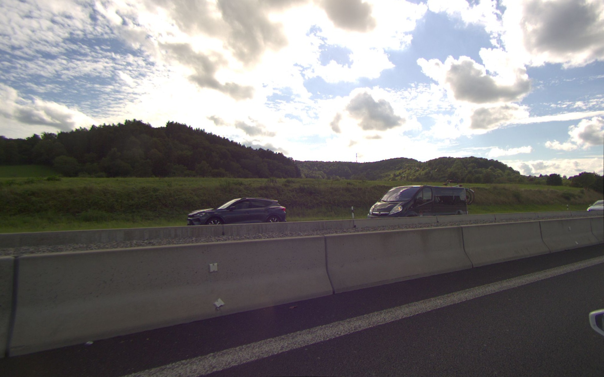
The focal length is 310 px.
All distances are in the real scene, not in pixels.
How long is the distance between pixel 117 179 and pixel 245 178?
11.5 meters

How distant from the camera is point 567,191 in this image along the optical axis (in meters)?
59.9

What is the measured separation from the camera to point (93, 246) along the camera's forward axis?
4.56 m

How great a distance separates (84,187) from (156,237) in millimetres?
19010

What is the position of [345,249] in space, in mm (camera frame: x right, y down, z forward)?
(655, 892, 4898)

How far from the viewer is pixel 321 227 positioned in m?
7.55

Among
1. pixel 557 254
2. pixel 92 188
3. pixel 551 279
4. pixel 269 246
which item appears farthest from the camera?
pixel 92 188

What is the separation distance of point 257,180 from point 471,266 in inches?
1082

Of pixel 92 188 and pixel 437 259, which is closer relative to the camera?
pixel 437 259

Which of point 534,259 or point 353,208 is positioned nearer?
point 534,259

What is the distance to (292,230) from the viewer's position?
22.1 feet

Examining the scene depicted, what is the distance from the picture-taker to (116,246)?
4.61 m

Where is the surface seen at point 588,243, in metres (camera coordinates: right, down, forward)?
(8.53, 1.53, 9.30)

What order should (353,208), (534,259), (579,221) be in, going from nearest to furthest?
(534,259)
(579,221)
(353,208)

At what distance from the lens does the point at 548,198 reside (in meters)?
52.8

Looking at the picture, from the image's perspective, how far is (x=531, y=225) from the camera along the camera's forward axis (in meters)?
8.21

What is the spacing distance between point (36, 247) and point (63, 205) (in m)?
17.9

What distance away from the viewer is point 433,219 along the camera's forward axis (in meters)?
10.0

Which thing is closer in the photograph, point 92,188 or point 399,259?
point 399,259

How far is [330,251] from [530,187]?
6530cm

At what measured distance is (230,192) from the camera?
25.4 m

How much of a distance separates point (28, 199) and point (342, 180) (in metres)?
28.2

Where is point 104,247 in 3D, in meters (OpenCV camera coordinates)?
(-2.95, 0.80, 4.56)
